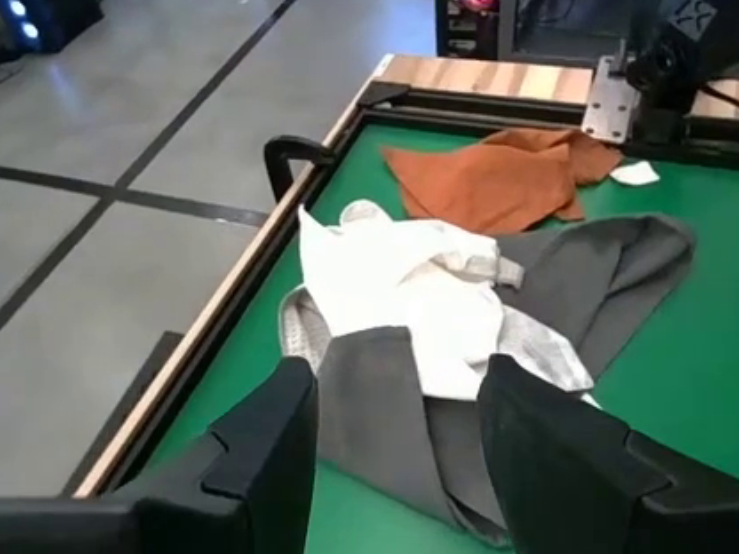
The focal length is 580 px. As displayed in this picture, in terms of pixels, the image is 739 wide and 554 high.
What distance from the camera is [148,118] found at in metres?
2.503

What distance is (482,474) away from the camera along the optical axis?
1.436 ft

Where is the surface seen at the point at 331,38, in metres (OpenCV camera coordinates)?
(-0.186, -1.142, 2.757)

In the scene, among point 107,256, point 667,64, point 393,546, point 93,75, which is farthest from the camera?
point 93,75

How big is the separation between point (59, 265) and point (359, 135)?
1.593 meters

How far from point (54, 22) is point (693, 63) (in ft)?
10.818

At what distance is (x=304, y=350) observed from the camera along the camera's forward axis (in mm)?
509

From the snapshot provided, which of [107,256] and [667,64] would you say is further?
[107,256]

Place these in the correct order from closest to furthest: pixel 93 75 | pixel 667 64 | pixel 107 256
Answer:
pixel 667 64
pixel 107 256
pixel 93 75

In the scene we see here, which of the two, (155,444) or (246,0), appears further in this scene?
(246,0)

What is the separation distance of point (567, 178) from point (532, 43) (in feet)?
6.082

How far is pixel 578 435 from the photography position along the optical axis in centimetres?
7.2

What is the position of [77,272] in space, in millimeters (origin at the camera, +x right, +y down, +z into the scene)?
(-1003, -15, 1920)

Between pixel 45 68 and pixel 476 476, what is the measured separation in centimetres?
335.7

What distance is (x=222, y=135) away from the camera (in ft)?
7.660

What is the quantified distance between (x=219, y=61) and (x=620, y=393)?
271.2 cm

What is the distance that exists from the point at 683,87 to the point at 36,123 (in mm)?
2785

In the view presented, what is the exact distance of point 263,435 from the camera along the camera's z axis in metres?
0.071

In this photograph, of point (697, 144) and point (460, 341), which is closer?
point (460, 341)

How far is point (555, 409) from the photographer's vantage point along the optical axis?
80 mm

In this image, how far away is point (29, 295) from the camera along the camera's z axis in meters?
1.878

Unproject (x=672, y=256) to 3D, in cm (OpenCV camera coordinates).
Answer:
(28.3, -1.9, 55.0)

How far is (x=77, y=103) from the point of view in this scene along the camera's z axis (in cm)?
267.1
